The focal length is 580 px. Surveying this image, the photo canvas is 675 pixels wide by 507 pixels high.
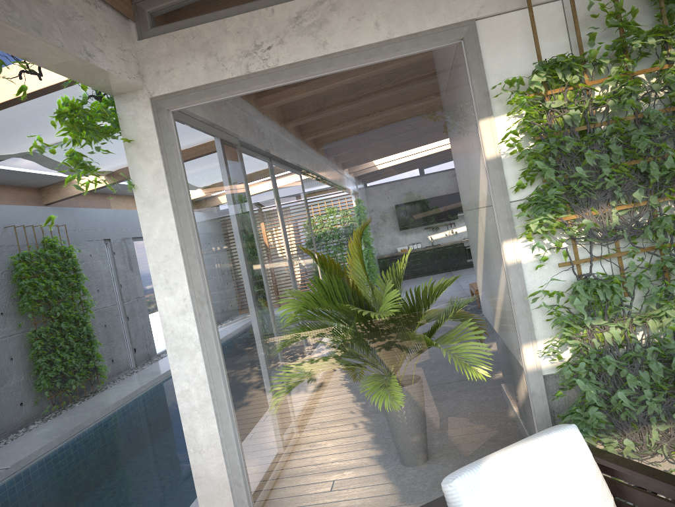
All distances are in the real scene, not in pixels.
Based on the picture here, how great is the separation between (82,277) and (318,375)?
725 centimetres

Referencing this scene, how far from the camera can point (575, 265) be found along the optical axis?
3.07m

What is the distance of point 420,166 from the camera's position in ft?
10.4

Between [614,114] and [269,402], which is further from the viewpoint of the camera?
[269,402]

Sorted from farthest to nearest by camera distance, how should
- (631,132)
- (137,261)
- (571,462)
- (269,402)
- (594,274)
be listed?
(137,261), (269,402), (594,274), (631,132), (571,462)

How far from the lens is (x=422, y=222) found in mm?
3177

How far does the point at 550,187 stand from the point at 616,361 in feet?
2.97

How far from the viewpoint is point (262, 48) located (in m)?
3.18

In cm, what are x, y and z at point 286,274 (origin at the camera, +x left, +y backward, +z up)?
(29, -329, -12)

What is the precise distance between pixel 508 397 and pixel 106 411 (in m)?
6.53

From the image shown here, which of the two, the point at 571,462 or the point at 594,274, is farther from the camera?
the point at 594,274

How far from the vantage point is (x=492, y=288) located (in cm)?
315

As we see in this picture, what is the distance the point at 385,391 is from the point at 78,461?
4.36 m

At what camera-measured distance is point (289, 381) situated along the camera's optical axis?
332 centimetres

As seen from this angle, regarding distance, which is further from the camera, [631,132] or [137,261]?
[137,261]

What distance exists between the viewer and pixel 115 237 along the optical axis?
1116cm

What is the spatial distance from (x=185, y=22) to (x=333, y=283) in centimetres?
166

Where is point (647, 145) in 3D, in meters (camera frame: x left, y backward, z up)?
(-1.58, -2.99, 0.55)

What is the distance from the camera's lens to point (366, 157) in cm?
320

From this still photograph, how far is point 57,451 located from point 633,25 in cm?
689

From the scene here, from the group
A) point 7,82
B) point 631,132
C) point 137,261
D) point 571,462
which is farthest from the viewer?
point 137,261

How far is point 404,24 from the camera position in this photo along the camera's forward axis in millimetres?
3076

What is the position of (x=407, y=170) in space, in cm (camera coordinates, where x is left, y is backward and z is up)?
(-38, -317, 45)
